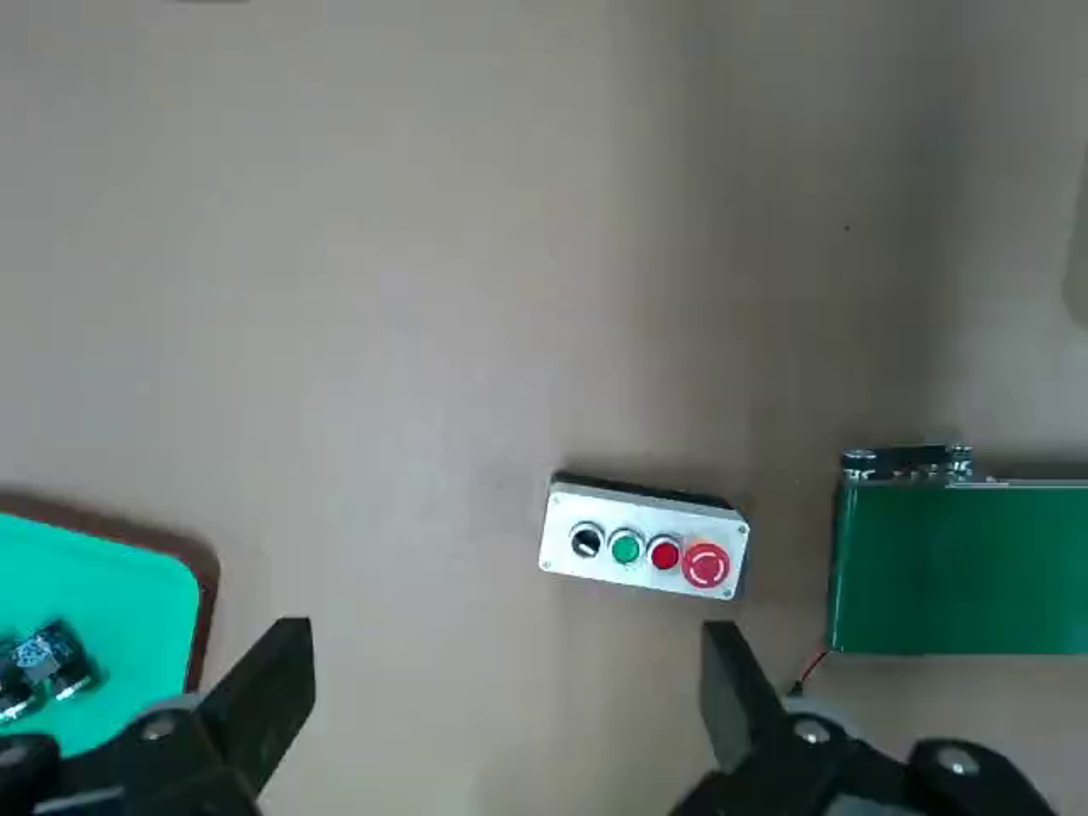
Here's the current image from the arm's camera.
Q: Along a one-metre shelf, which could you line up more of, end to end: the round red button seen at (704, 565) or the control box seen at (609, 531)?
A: The round red button.
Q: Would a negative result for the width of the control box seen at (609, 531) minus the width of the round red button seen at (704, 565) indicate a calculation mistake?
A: Yes.
